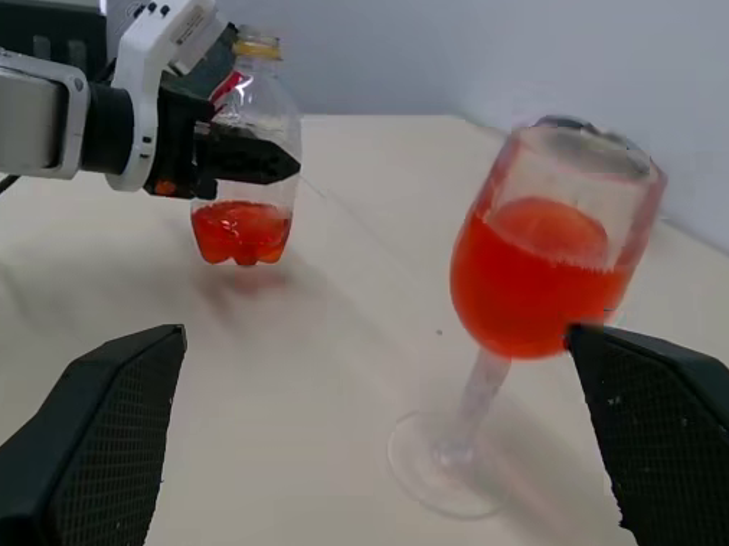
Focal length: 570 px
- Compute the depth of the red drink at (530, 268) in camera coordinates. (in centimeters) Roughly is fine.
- 22 cm.
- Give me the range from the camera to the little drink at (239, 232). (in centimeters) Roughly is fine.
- 37 cm.
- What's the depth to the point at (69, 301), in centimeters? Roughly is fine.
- 34 cm.
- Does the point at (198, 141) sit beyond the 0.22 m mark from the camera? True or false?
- True.
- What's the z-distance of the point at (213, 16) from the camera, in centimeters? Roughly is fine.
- 33 cm.
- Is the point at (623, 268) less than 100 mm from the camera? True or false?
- False.
